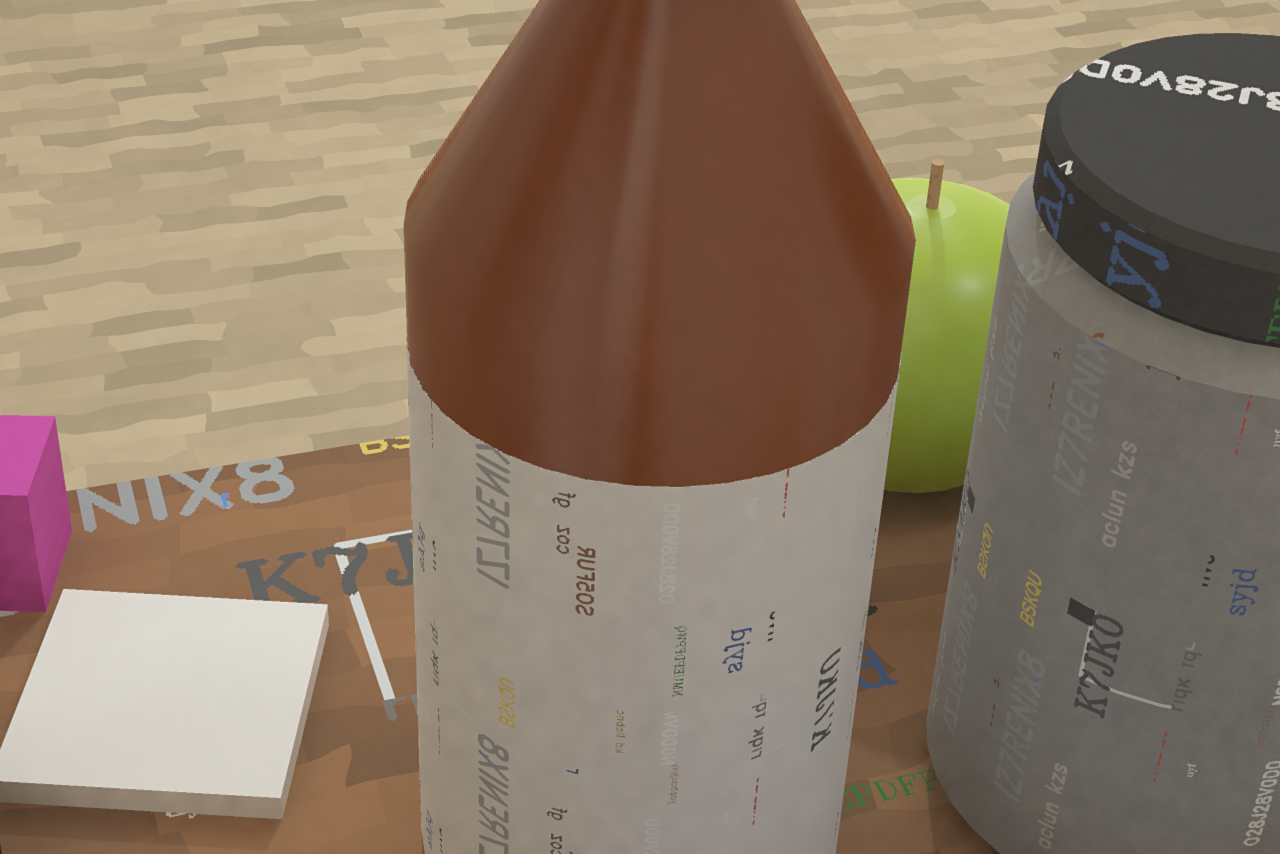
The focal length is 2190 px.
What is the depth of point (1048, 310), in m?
0.32
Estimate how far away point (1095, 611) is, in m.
0.34
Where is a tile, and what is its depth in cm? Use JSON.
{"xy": [165, 704], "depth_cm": 39.8}
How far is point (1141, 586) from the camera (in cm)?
32.8
